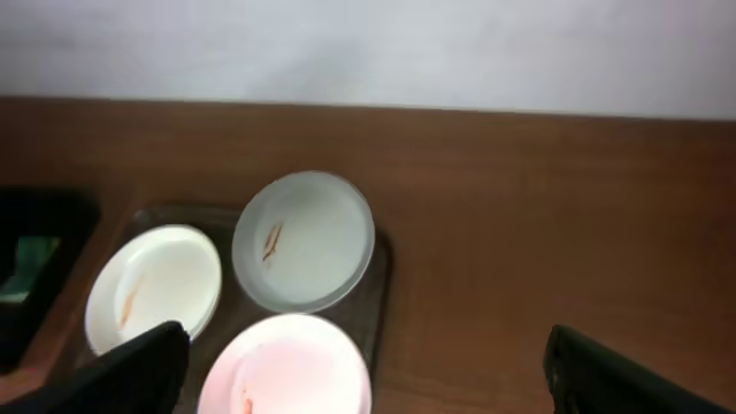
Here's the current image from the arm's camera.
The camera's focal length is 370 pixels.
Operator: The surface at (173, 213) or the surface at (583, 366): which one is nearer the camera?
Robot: the surface at (583, 366)
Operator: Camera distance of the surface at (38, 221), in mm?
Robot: 584 mm
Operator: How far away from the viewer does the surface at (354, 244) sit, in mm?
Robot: 491 mm
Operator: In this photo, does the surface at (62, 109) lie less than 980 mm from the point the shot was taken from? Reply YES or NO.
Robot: YES
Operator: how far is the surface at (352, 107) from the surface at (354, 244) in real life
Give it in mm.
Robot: 249 mm
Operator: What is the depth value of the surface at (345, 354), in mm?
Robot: 427 mm
